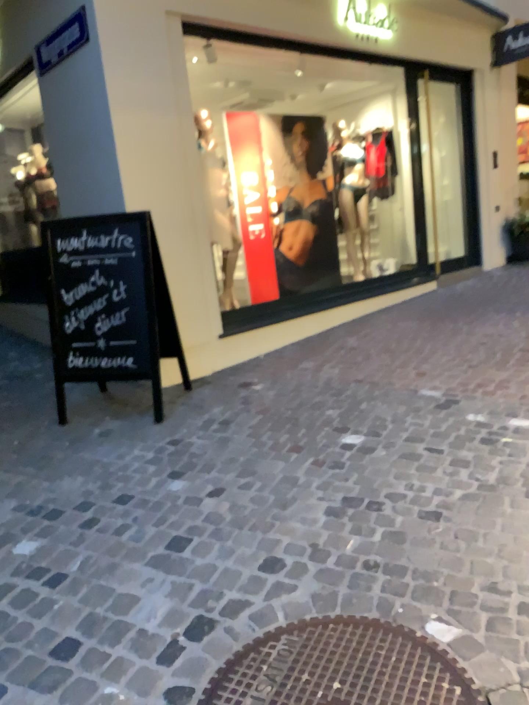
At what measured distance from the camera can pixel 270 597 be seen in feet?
6.25

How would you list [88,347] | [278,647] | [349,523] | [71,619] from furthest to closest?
[88,347] > [349,523] > [71,619] > [278,647]

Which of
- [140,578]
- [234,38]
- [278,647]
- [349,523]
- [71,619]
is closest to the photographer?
[278,647]

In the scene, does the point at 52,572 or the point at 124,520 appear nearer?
the point at 52,572

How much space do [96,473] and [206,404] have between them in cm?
99

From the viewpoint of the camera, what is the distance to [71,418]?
3.68 m

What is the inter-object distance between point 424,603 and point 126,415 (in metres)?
2.31

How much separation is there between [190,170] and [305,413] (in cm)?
197

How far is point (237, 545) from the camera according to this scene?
2191 mm

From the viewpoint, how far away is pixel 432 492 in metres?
2.39

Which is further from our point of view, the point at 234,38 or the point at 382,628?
the point at 234,38

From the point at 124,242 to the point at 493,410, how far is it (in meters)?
2.27

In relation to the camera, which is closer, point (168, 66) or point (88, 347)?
point (88, 347)

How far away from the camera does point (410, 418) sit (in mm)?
3143

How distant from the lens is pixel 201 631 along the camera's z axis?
1.80m

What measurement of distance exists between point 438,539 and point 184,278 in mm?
2736

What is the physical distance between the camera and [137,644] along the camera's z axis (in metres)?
1.77

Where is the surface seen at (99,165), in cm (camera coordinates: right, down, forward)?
(-112, -123, 404)

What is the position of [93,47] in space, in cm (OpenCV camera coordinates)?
(-108, -189, 375)

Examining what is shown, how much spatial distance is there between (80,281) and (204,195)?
1293 mm

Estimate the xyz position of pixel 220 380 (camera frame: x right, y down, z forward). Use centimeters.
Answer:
(-31, 25, 423)

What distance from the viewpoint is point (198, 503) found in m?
2.50

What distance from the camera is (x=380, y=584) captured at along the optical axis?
6.24ft
